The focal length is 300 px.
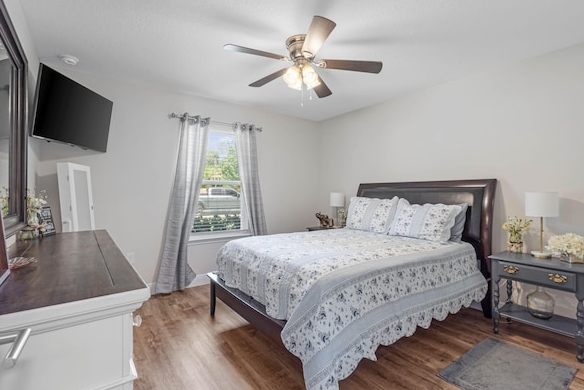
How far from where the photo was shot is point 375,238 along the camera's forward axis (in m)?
3.15

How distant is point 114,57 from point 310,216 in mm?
3625

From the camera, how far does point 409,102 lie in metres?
3.95

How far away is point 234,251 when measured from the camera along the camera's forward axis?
288 centimetres

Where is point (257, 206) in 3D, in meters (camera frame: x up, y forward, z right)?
(-0.18, 4.58, -0.52)

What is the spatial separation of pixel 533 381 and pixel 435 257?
1006mm

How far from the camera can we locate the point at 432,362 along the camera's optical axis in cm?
224

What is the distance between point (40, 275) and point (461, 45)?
330 centimetres

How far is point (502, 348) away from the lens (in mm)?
2431

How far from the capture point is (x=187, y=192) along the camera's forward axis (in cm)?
403

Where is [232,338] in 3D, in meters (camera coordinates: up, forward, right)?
(-1.27, 2.66, -0.52)

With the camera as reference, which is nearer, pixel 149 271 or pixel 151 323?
pixel 151 323

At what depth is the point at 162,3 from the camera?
6.97 feet

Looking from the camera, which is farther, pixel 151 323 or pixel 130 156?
pixel 130 156

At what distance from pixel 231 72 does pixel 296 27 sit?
3.74 feet

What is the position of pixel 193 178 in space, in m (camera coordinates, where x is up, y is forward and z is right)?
(0.22, 4.08, -1.33)

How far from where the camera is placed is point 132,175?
12.2ft

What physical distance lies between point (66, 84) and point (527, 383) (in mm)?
4239

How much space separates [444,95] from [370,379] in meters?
3.19

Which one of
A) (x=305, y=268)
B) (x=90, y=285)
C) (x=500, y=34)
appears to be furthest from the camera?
(x=500, y=34)

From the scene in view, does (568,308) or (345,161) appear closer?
(568,308)

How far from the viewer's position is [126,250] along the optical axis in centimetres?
369

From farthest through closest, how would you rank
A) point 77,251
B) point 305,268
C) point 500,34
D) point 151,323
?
1. point 151,323
2. point 500,34
3. point 305,268
4. point 77,251
